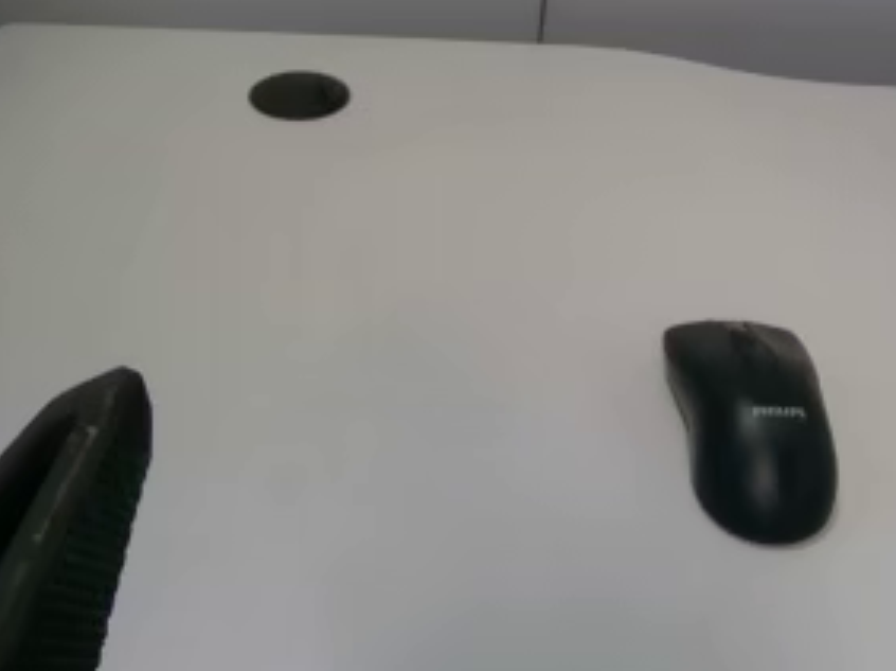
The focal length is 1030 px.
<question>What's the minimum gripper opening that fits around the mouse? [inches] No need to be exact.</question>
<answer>About 2 in.</answer>
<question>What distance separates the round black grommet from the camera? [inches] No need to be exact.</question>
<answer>About 24 in.</answer>
